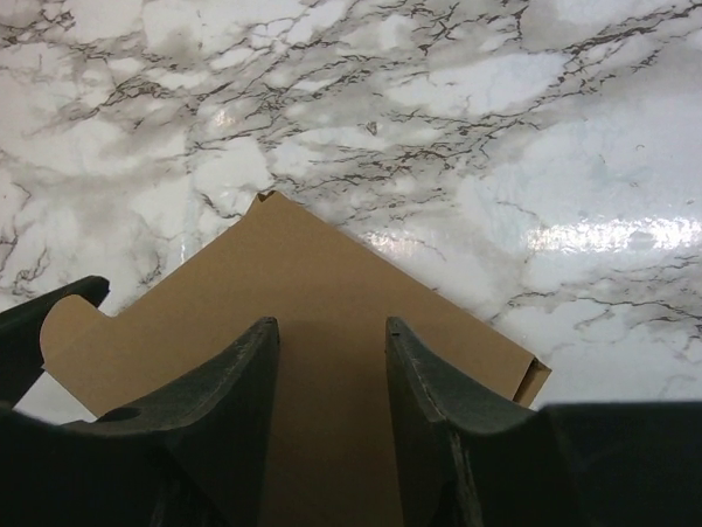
From the viewpoint, point (63, 40) is farther than point (373, 201) by approximately 6 cm.
In this image, the depth of point (306, 346) is roughly 16 cm.
Of point (228, 356) and point (301, 194), the one in front from the camera's view is point (228, 356).
Point (683, 160) is at a depth of 18 cm.
